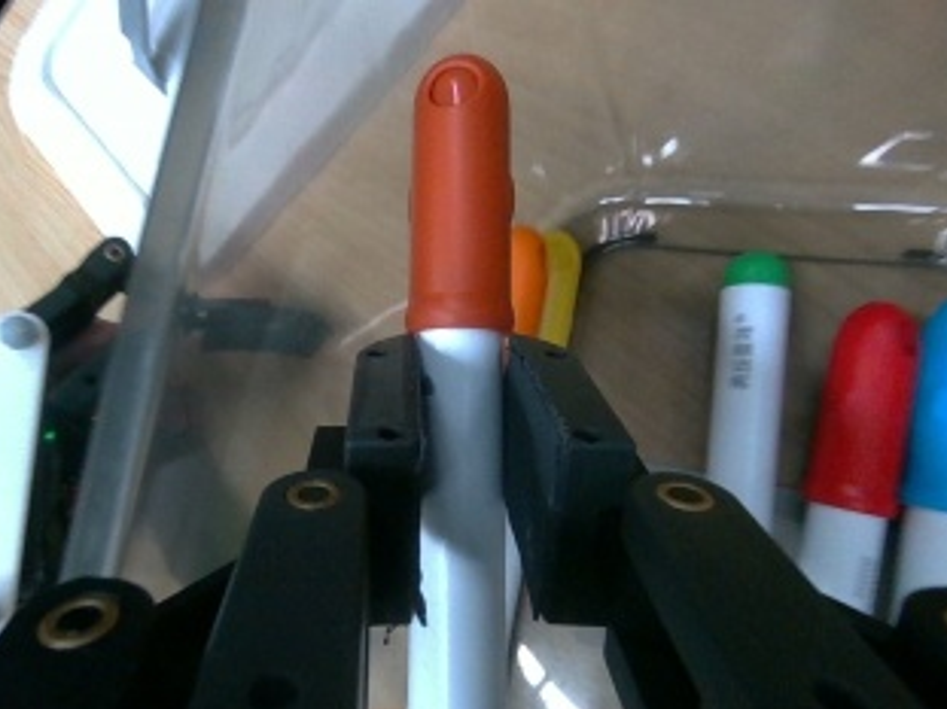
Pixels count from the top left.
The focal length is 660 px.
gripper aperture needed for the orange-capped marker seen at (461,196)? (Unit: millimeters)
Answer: about 18 millimetres
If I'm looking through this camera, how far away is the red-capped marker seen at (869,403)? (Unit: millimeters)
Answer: about 144 millimetres
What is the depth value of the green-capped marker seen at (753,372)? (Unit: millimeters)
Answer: about 156 millimetres
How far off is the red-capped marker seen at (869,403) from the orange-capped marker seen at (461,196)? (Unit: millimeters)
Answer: about 105 millimetres
